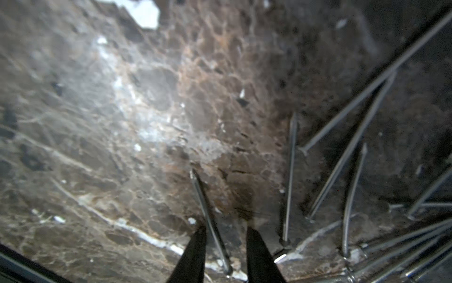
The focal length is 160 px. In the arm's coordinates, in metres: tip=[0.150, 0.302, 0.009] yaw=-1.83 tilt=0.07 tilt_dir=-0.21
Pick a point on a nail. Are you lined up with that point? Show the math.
Nail: pixel (371, 113)
Going straight down, the gripper lands at: (224, 234)
Error right in the picture ≈ 0.065 m
Error up in the picture ≈ 0.069 m
Picture right, in the arm's axes = (cos(yaw), sin(yaw)) = (cos(-1.83), sin(-1.83)) = (-0.256, -0.967)
Picture up, in the arm's axes = (-sin(yaw), cos(yaw)) = (0.967, -0.256)
Move = error right × picture right + error up × picture up = 0.065 × (-0.256, -0.967) + 0.069 × (0.967, -0.256) = (0.050, -0.081) m
Target = tip + move = (0.150, 0.302) + (0.050, -0.081) = (0.200, 0.221) m
Length of the move = √(0.050² + (-0.081)²) = 0.095 m
Lined up (within 0.02 m)? 0.095 ≥ 0.02, so no
